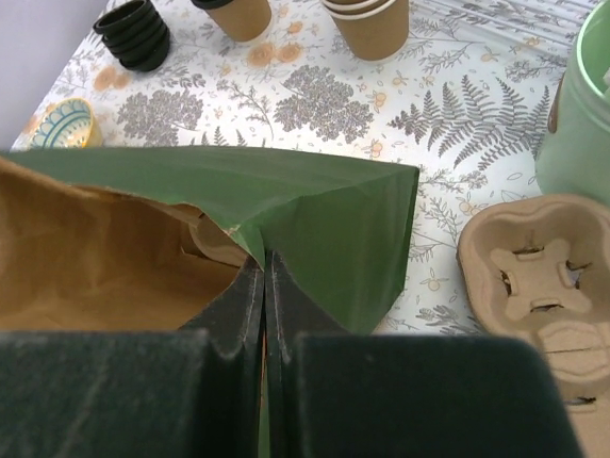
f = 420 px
Q1. Answer left or right: which side of the hand is the matt tan paper cup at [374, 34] on in the photo?
A1. right

Q2. Would the fingertips undershoot the matt tan paper cup if the gripper advanced 10 cm?
A2. yep

